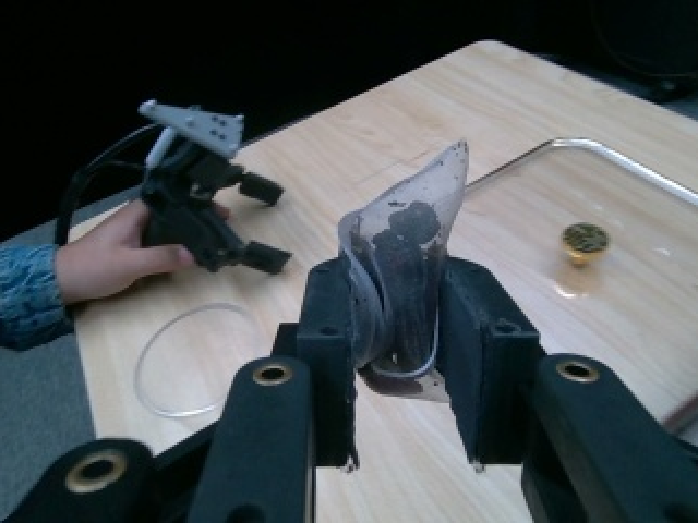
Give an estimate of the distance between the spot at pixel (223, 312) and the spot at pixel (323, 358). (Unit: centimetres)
34.2cm
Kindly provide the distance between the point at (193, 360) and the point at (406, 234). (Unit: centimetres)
31.3cm
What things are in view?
In view are two black grippers, a person's hand, a wooden table, a clear ring, a small gold knob-like object, a shiny metal rim and a crumpled translucent item.
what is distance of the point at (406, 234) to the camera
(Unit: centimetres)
10.1cm
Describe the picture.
A black gripper squeezes a translucent, dark-stained flexible item above a light wood table, while a person's hand holds another black gripper at the left.
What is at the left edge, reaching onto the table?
It is a person's hand and forearm in a blue sleeve.
